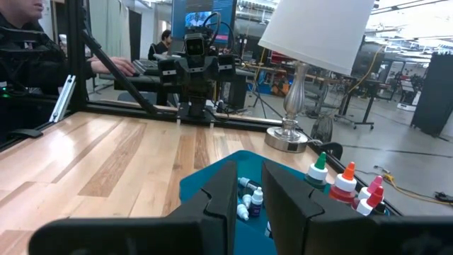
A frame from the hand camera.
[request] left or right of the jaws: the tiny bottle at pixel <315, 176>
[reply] Right.
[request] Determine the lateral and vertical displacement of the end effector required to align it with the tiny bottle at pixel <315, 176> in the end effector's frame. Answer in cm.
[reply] Right: 12.3 centimetres, then down: 13.3 centimetres.
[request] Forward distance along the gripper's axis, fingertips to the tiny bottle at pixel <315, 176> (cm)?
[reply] 20.4 centimetres.
